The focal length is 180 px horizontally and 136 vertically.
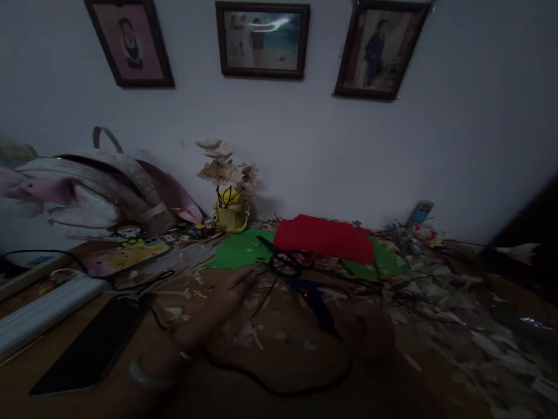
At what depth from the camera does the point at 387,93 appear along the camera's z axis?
0.434m

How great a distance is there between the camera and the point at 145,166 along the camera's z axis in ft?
1.979

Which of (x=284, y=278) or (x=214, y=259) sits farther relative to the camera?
(x=214, y=259)

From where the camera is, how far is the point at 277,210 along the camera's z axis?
2.232 feet

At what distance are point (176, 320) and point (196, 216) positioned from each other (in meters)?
0.436

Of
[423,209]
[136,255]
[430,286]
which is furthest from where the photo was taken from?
[423,209]

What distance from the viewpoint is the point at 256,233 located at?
24.18 inches

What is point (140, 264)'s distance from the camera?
1.497 feet

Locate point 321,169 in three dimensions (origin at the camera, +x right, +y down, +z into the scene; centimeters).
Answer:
(15.0, -18.6, 62.0)

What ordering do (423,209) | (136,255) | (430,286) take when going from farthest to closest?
1. (423,209)
2. (136,255)
3. (430,286)

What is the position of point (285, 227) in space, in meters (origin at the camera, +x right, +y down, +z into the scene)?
(0.021, 0.077, 0.585)

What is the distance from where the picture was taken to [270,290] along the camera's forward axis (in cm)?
40.0

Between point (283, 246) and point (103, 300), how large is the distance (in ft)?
1.293

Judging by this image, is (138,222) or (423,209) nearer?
(138,222)

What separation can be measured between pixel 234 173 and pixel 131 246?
391 millimetres

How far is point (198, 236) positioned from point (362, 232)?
51.9 centimetres

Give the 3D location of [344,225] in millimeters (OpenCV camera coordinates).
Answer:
(219, 71, 600)

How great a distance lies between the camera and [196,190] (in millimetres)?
661

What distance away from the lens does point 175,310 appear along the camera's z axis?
1.150 ft

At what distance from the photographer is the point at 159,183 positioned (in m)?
0.623

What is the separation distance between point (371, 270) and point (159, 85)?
0.848 meters

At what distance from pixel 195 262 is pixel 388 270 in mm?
492
